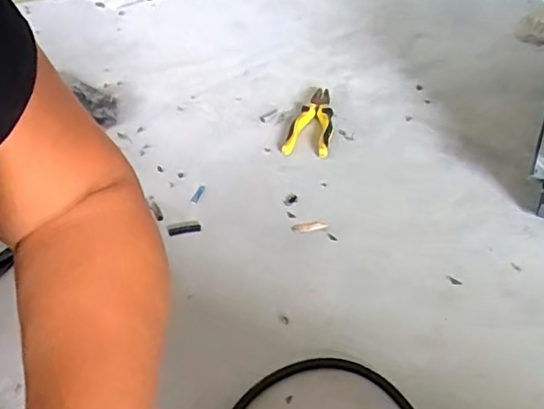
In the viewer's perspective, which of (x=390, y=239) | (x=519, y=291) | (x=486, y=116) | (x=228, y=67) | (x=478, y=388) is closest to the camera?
(x=478, y=388)

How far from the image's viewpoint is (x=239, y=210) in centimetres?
75.1

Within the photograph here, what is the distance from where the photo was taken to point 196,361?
1.816 ft

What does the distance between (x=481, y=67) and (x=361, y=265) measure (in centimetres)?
54.9

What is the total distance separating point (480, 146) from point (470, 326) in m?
0.365

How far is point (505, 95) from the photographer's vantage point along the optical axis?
36.73 inches

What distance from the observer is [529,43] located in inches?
42.59

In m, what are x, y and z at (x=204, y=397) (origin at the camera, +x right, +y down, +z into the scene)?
(-0.063, 0.181, 0.524)

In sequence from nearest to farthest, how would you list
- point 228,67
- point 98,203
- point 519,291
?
point 98,203 < point 519,291 < point 228,67

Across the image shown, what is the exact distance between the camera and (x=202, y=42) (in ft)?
3.626

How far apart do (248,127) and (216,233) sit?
0.830 feet

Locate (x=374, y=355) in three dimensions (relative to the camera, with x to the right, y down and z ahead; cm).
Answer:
(10.2, 15.0, 54.7)

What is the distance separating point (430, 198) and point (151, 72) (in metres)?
0.650

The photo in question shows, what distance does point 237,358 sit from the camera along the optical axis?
0.556 m

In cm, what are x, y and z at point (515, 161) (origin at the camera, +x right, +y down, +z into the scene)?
(35.2, -6.2, 78.5)

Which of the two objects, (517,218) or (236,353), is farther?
(517,218)

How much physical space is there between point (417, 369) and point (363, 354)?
53 millimetres

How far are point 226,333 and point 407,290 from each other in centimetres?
20.6

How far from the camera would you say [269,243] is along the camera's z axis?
2.293ft

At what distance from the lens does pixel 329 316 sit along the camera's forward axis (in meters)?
0.593

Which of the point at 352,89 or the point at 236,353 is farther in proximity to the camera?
the point at 352,89

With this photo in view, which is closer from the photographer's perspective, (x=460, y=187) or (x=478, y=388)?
(x=478, y=388)

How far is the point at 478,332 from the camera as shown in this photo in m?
0.564
